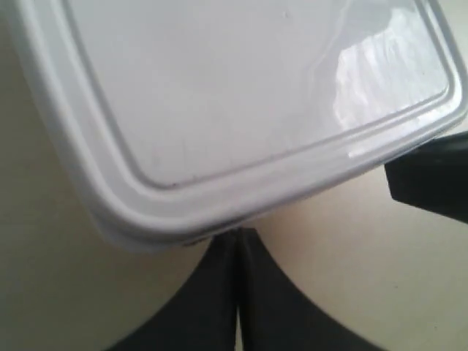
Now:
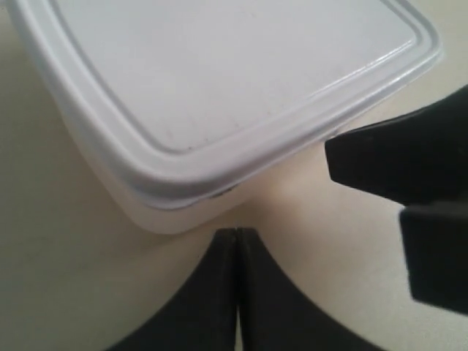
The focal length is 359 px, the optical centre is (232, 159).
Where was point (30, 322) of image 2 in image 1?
out of view
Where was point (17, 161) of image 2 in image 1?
out of view
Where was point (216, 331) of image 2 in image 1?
on the gripper
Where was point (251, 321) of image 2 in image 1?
on the gripper
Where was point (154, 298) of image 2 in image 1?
out of view
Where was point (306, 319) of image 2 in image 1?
on the gripper
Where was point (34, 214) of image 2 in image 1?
out of view
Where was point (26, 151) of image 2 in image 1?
out of view
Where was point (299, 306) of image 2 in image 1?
on the gripper
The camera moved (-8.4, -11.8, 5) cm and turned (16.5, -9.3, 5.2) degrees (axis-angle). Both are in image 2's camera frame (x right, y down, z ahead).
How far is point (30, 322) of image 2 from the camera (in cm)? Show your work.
Same point in image 1: out of view, so can't triangulate
Depth ≈ 14.2 cm
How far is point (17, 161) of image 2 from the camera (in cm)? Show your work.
Same point in image 1: out of view, so can't triangulate
Depth ≈ 17.5 cm
